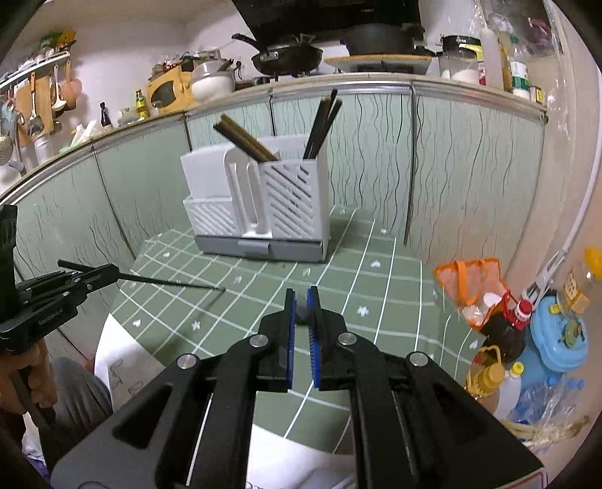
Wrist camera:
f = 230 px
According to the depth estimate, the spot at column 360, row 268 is 343 millimeters from the camera.
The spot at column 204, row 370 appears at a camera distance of 67 millimeters.
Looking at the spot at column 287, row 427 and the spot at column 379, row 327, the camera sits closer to the spot at column 287, row 427.
